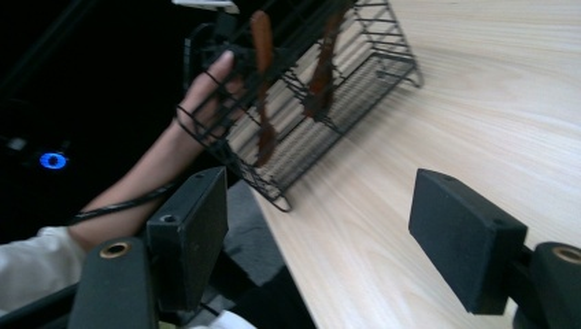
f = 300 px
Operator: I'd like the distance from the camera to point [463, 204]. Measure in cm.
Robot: Maybe 7.4 centimeters.
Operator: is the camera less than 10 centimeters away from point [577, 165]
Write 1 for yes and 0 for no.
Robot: 0
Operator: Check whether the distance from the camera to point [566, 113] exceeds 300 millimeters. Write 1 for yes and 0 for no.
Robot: 0
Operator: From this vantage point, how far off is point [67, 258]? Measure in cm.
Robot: Point [67, 258] sits about 39.4 centimeters away.
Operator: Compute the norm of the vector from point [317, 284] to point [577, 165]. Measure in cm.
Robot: approx 19.6 centimeters
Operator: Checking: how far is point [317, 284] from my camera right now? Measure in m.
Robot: It's about 0.249 meters away.
